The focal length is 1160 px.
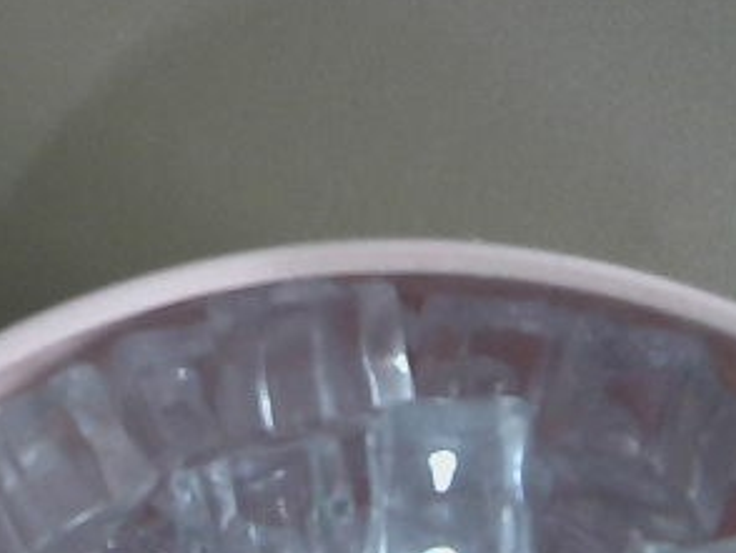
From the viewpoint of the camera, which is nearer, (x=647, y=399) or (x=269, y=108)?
(x=647, y=399)

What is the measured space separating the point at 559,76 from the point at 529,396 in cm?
7.9

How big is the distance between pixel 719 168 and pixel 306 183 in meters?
0.080

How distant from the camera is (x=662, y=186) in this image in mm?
229

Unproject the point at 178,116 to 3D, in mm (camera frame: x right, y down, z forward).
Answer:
(-37, -31, 223)

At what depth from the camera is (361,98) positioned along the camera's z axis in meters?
0.224

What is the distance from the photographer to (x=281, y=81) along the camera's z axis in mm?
222

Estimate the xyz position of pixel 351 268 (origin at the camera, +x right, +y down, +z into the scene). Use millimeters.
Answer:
(-2, -1, 128)

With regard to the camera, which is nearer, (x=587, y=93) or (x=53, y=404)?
(x=53, y=404)

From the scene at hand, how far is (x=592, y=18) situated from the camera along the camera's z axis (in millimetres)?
223

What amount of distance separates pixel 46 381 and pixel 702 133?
133 millimetres

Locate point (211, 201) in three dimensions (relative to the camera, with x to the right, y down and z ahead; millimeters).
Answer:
(-31, -15, 226)

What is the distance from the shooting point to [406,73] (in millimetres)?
223

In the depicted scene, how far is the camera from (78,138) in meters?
0.223

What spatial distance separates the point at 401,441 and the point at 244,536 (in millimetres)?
30

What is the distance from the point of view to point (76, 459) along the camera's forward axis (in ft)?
0.559

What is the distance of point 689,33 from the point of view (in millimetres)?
224

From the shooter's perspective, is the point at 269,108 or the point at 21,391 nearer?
the point at 21,391

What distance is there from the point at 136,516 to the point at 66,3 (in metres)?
0.102

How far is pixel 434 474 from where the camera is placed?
160 millimetres

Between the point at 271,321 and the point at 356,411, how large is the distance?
0.058 feet
